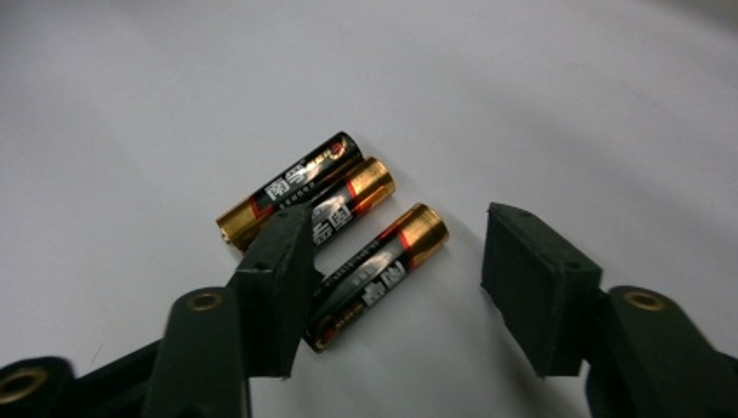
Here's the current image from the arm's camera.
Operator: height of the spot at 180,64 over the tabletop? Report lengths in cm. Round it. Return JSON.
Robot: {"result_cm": 0}
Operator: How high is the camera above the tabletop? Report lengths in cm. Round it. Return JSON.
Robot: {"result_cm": 11}
